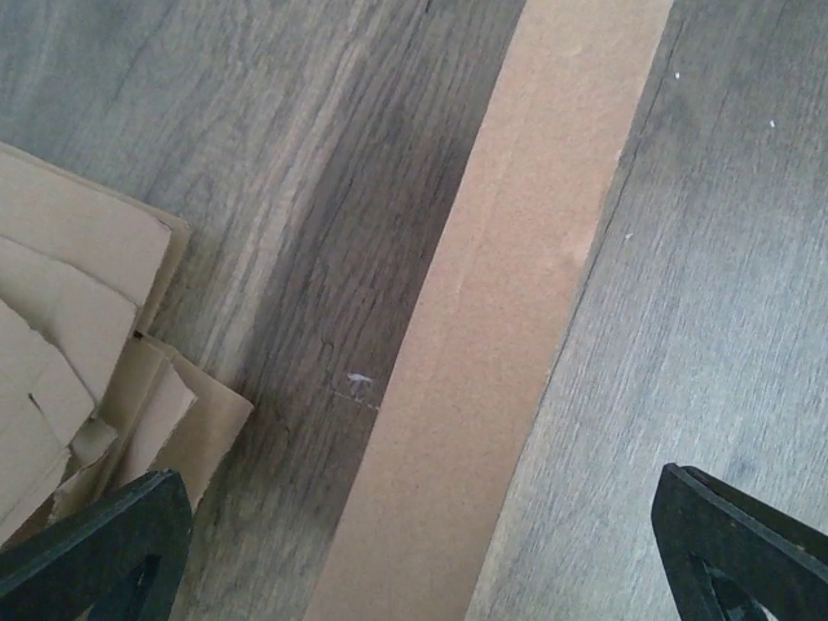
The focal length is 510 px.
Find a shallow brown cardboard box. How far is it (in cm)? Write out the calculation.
Location: (489, 317)
Edge pixels: (423, 287), (560, 336)
Span in pixels = √((560 - 423)² + (336 - 287)²) = 145 px
Physical span ≈ 3.0 cm
Depth = focal length × physical span / span in pixels = 510 × 3.0 / 145 = 10.6 cm
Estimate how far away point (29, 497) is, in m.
0.23
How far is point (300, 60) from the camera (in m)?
0.26
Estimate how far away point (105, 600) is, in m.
0.08
